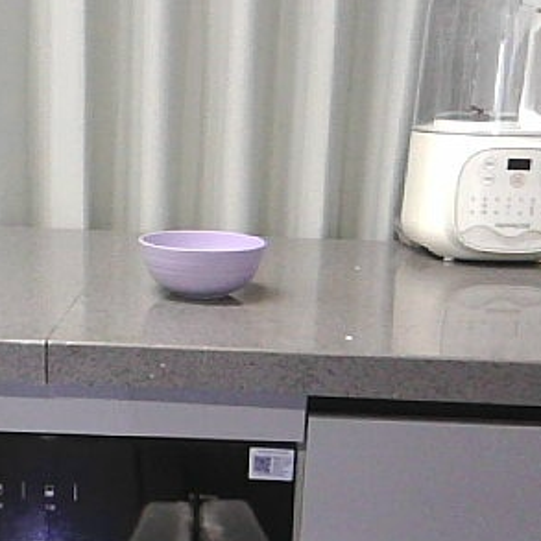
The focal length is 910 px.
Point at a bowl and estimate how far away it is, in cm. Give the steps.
Location: (192, 263)
Opposite edges: (146, 264), (257, 264)
Size in pixels = 257 - 146 = 111 px
Physical size ≈ 11.1 cm
Depth = focal length * physical size / size in pixels = 910 * 11.1 / 111 = 91.0 cm
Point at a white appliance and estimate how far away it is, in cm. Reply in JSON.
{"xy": [492, 146], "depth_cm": 112.3}
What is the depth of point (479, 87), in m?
1.205
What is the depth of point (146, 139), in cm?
134.9
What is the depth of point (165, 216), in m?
1.380
